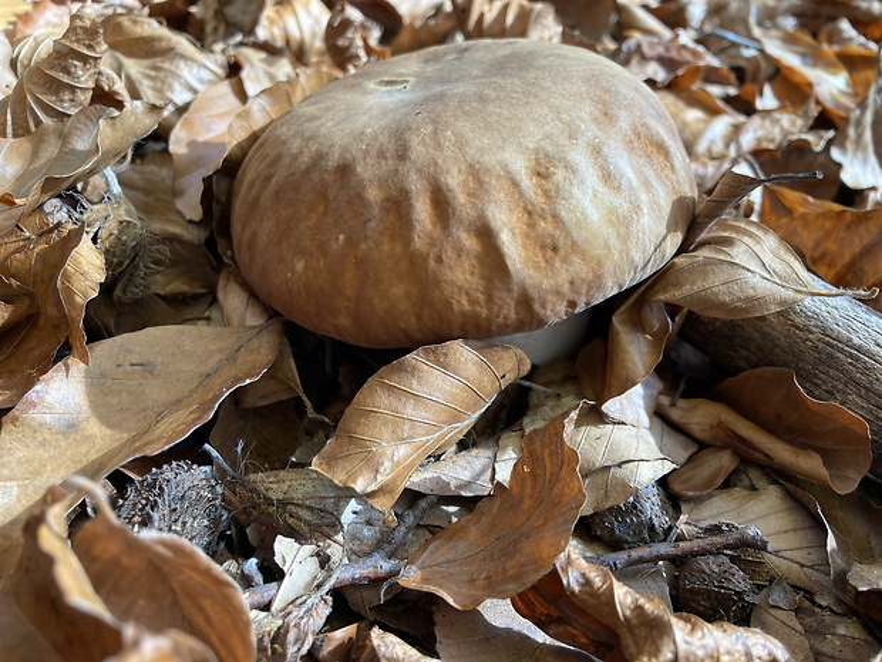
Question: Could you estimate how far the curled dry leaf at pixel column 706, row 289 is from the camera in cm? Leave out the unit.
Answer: 26.5

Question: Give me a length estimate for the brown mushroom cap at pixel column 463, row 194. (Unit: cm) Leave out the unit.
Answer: 12.3

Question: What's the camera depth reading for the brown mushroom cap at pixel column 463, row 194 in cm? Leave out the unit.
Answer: 24.2

